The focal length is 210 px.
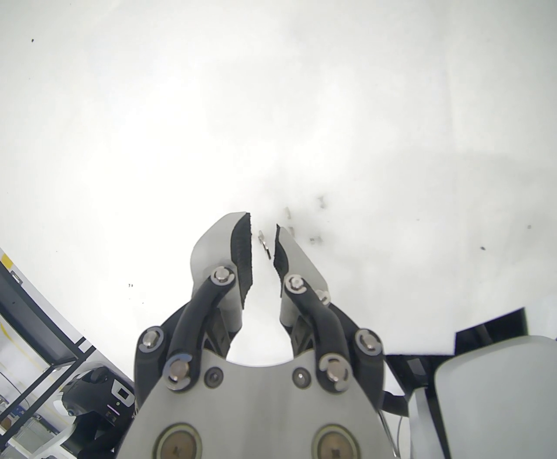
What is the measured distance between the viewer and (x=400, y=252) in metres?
0.143

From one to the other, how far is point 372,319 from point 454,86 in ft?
0.546

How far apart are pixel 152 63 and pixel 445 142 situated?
0.610ft

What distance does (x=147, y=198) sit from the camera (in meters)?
0.170

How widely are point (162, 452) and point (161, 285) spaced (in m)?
0.182

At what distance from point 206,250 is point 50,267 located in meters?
0.278

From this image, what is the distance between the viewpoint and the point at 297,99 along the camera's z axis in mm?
120

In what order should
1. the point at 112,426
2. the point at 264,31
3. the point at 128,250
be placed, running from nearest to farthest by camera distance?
the point at 264,31
the point at 128,250
the point at 112,426

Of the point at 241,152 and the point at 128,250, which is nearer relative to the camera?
the point at 241,152

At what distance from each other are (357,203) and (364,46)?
0.086 meters

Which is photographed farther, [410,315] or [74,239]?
[74,239]

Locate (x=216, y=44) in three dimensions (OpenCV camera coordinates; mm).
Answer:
(-28, -111, 117)

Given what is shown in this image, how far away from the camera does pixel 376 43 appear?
0.102 m

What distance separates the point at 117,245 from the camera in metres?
0.199

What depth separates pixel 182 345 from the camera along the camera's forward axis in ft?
0.213

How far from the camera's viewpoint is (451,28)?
9.1cm

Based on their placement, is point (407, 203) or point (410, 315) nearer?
point (407, 203)

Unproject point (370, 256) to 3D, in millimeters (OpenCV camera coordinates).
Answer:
(78, 17, 149)

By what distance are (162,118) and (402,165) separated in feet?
0.523

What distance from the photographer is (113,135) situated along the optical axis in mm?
154

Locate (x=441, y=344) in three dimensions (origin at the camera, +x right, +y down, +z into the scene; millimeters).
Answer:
(153, 96, 168)

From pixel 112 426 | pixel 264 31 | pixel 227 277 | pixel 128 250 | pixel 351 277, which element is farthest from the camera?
pixel 112 426

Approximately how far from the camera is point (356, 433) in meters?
0.048
